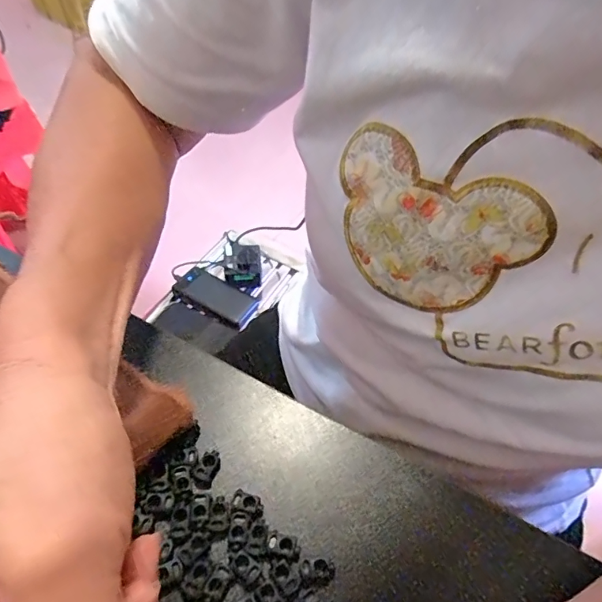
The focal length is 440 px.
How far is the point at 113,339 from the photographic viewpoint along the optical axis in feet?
0.593

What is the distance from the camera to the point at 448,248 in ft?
0.657

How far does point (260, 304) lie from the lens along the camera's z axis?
0.851m

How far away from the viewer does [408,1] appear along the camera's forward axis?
0.175 metres

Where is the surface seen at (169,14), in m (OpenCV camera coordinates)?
(-0.066, -0.144, 0.227)

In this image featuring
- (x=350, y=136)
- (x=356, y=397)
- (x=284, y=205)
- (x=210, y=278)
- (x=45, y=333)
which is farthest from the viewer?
(x=284, y=205)

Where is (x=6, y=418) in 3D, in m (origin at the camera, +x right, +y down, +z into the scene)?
(-0.085, 0.034, 0.127)

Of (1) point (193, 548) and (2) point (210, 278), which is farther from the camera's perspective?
(2) point (210, 278)

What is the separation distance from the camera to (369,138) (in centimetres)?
20.4

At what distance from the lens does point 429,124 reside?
18.6cm

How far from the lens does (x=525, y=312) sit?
0.648 feet

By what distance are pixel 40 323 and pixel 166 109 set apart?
0.509 ft

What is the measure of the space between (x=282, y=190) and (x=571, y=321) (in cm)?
90.0

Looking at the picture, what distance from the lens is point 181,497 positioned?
210 mm

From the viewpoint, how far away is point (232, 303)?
837mm

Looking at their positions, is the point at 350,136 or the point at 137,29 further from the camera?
the point at 137,29

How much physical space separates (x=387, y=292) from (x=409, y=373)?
76 millimetres

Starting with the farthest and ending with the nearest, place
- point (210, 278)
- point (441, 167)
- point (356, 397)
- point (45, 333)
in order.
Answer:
point (210, 278), point (356, 397), point (441, 167), point (45, 333)

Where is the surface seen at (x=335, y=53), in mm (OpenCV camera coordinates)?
(15, -107, 193)

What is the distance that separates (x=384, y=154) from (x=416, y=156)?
1.5 centimetres

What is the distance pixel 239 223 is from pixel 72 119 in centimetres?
78.0

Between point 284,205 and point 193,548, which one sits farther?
point 284,205

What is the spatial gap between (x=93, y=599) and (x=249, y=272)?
2.463 ft
